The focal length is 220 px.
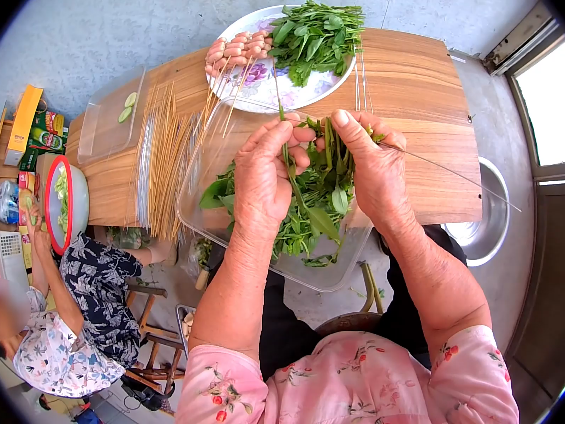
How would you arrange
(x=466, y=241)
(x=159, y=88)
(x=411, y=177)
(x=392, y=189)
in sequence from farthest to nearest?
1. (x=466, y=241)
2. (x=159, y=88)
3. (x=411, y=177)
4. (x=392, y=189)

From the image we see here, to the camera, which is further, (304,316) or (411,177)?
(304,316)

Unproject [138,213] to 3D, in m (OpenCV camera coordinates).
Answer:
(-0.399, 0.004, 0.507)

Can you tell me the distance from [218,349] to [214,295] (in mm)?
75

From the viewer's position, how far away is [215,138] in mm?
426

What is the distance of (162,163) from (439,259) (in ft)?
1.896

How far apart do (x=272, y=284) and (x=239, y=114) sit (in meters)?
0.348

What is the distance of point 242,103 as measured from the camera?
1.293ft

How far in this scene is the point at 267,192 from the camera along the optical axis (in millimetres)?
222

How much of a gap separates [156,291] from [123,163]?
0.647 metres

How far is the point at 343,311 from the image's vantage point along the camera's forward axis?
0.724m

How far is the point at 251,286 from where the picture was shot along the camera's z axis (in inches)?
9.47

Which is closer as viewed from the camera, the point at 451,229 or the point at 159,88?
the point at 159,88

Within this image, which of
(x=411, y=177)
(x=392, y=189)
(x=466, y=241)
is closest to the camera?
(x=392, y=189)

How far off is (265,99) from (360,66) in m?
0.218

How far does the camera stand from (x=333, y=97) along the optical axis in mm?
404

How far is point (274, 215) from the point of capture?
23.4 centimetres

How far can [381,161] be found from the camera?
0.174 meters

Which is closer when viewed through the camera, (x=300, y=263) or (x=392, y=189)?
(x=392, y=189)

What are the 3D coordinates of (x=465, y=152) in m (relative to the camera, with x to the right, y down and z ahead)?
(0.416, -0.135, 0.348)

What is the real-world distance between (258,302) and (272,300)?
12.4 centimetres

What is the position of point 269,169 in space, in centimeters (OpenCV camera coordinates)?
(-1.3, -4.3, 21.6)

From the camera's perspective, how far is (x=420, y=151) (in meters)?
0.377
